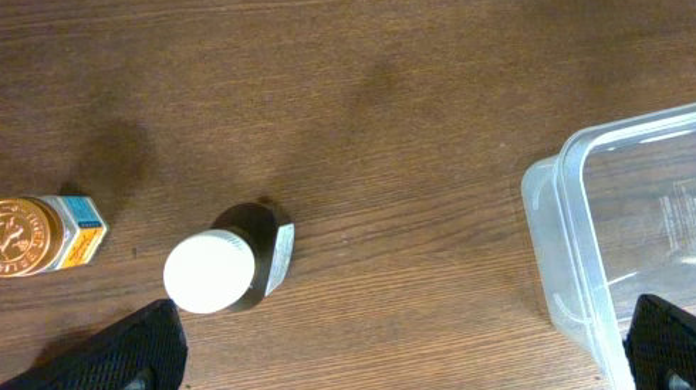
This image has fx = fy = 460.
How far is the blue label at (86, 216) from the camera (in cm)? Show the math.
Actual span ≈ 2.0 cm
Endpoints: (74, 197), (93, 227)
Span in the image = √((93 − 74)² + (227 − 197)²) = 36 px
Depth = focal length × actual span / span in the image = 460 × 2.0 / 36 = 25.6 cm
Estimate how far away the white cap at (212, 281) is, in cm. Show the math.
Actual span ≈ 2.9 cm
Endpoints: (197, 234), (221, 308)
Span in the image = √((221 − 197)² + (308 − 234)²) = 78 px
Depth = focal length × actual span / span in the image = 460 × 2.9 / 78 = 17.1 cm
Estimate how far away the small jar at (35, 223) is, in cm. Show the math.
Actual span ≈ 3.7 cm
Endpoints: (34, 198), (39, 271)
Span in the image = √((39 − 34)² + (271 − 198)²) = 73 px
Depth = focal length × actual span / span in the image = 460 × 3.7 / 73 = 23.3 cm
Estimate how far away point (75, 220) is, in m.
0.245
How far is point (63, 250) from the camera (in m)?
0.236
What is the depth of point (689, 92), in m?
0.315
